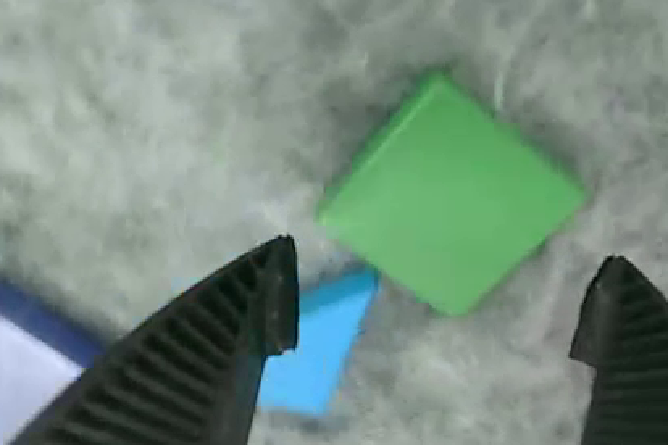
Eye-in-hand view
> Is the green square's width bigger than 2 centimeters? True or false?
True
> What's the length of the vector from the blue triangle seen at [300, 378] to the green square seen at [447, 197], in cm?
Approx. 5.0 centimeters
